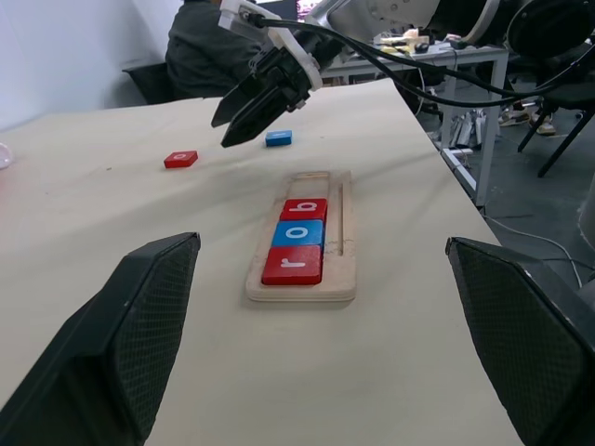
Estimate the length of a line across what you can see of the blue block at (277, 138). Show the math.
Actual span ≈ 2.9 cm
Endpoints: (265, 138), (292, 138)
Span in the image = 292 − 265 = 27 px
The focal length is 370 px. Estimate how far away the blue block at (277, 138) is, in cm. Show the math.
Distance = focal length × actual span / span in the image = 370 × 2.9 / 27 = 39.7 cm
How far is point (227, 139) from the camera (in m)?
0.350
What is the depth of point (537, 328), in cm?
6.4
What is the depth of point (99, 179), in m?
0.390
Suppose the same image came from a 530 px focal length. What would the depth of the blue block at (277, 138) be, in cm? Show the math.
Distance = focal length × actual span / span in the image = 530 × 2.9 / 27 = 56.9 cm
